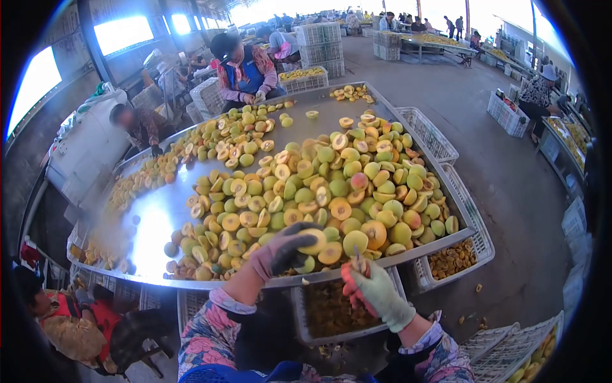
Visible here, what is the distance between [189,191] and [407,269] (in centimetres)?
108.4

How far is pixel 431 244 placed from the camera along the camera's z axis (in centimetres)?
41.0

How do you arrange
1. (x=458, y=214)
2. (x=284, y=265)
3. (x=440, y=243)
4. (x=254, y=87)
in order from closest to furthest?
(x=284, y=265) < (x=440, y=243) < (x=458, y=214) < (x=254, y=87)

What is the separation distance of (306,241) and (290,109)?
0.946 meters

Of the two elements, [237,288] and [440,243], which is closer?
[237,288]

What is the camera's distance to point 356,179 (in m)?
0.571

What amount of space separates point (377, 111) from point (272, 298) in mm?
1052

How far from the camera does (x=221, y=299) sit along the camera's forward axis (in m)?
0.296

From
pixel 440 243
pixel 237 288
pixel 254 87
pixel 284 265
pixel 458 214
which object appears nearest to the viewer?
pixel 237 288

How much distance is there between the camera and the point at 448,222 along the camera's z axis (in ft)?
1.445

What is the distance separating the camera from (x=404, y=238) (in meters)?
0.441

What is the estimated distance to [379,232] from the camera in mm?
454

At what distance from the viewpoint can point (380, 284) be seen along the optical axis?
11.43 inches

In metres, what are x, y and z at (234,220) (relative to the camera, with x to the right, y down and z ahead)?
(-0.216, 0.099, 0.606)

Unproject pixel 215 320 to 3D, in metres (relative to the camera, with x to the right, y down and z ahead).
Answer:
(-0.156, 0.238, 0.271)

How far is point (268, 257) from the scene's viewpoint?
34.1 cm

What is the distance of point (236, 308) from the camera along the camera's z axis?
11.49 inches

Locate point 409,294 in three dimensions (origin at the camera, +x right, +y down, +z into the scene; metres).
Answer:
(0.503, 0.485, 0.712)

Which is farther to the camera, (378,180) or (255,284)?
(378,180)

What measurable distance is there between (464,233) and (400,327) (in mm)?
357

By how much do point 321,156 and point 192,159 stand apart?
2.571 feet

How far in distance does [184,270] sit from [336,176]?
62.2 cm
